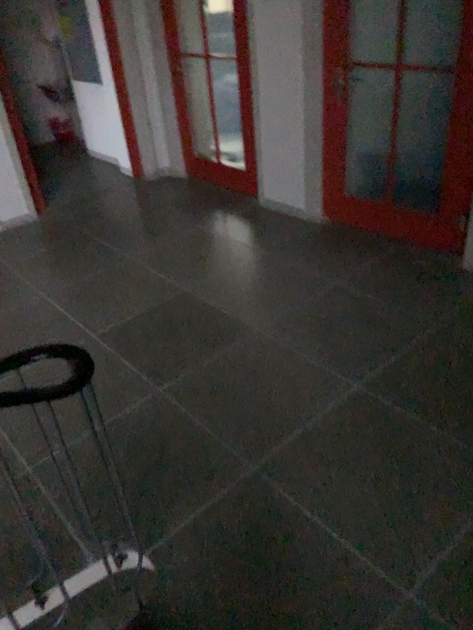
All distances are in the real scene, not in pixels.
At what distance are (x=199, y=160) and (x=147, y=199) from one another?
636 mm

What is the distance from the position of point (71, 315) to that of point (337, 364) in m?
1.64

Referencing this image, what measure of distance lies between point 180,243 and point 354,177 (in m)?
1.38

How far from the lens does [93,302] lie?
3312 millimetres

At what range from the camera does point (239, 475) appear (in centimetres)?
211

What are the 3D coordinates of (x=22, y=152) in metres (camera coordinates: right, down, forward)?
(-1.85, -1.35, 4.58)

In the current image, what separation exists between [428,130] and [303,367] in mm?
1712

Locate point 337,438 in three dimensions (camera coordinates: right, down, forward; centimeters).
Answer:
(43, 55, 222)

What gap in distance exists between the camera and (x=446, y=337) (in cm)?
269

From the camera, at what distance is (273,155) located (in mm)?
4129

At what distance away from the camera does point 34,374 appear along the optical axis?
2400 mm

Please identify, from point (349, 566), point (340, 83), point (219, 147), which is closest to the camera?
point (349, 566)

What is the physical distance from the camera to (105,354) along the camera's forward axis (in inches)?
112

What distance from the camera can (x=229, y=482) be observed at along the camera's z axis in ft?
6.84

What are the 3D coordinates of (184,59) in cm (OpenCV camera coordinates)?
(-45, -220, 465)

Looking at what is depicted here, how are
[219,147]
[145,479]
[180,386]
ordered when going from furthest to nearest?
[219,147] > [180,386] > [145,479]

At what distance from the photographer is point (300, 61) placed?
3.53 meters

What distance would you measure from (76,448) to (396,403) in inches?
54.6

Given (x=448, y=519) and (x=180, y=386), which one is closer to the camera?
(x=448, y=519)

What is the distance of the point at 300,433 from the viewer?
7.42 feet

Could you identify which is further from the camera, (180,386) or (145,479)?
(180,386)

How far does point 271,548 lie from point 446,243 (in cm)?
232

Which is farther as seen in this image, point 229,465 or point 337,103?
point 337,103
